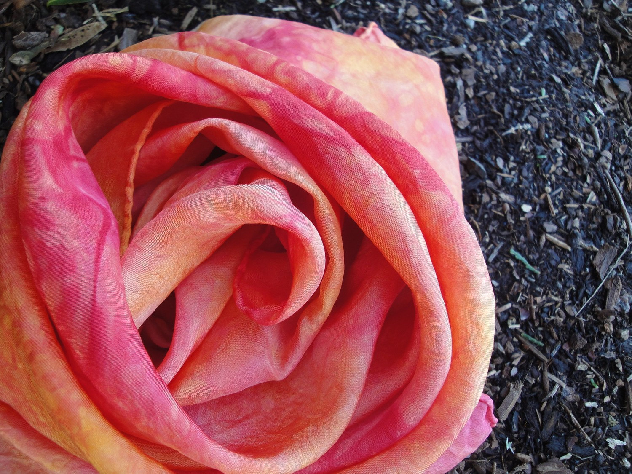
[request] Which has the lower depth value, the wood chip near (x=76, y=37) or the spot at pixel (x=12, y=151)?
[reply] spot at pixel (x=12, y=151)
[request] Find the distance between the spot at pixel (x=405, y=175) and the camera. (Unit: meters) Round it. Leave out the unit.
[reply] 0.33
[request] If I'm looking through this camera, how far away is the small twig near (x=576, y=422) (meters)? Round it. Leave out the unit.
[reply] 0.44
